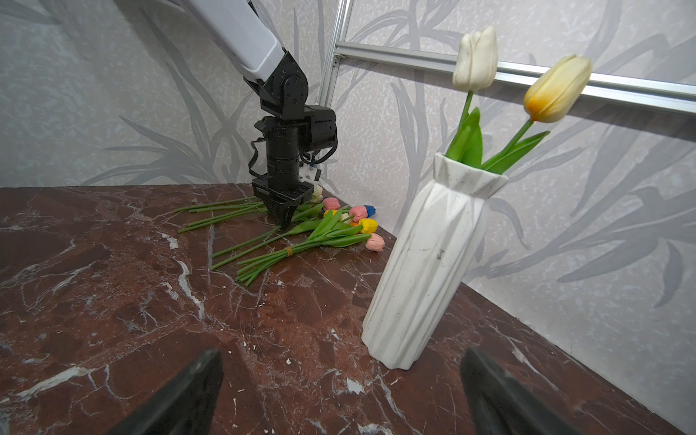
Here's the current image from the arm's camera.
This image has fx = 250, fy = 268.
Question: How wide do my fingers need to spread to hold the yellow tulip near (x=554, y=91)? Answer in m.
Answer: About 0.032m

